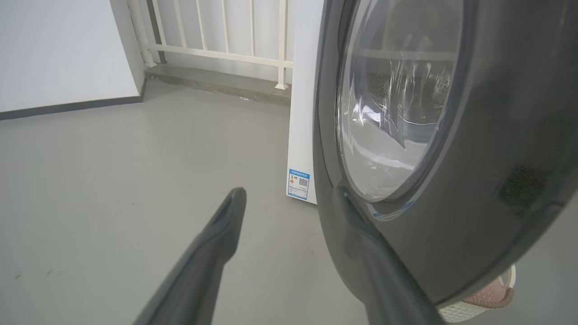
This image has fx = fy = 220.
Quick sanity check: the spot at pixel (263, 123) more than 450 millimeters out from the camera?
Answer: yes
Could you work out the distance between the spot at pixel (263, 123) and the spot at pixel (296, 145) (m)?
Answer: Estimated: 0.512 meters.
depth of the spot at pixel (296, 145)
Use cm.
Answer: Estimated at 61.1 centimeters.
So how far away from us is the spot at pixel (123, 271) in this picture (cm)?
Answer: Close to 48.1 centimeters.
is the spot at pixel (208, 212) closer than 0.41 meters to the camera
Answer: no
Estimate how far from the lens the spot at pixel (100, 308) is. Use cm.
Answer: Around 42.0 centimeters.
